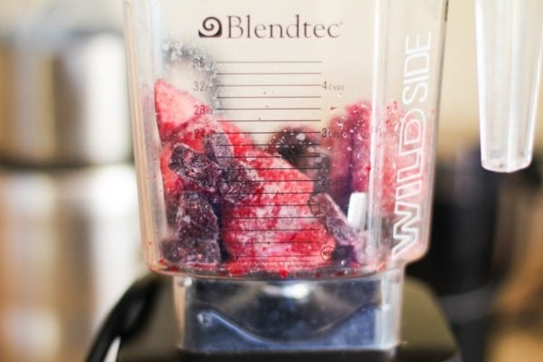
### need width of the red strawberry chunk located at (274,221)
4.9 cm

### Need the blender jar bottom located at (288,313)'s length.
9.7 cm

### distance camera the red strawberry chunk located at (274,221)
50.2 cm

